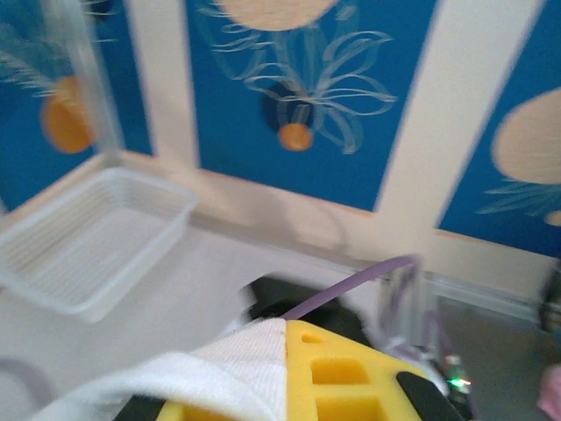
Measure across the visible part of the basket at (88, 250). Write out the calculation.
True size ≈ 35.5 cm
Edge pixels: (28, 300), (148, 176)
Apparent size = sqrt((148 - 28)^2 + (300 - 176)^2) = 173 px
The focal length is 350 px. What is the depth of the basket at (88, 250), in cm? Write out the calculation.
Distance from the camera = focal length * true size / apparent size = 350 * 35.5 / 173 = 71.8 cm
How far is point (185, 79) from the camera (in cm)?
68.1
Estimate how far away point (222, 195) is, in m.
0.832
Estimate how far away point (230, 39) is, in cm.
60.6
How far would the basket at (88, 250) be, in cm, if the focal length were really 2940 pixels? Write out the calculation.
Distance from the camera = focal length * true size / apparent size = 2940 * 35.5 / 173 = 603.3 cm
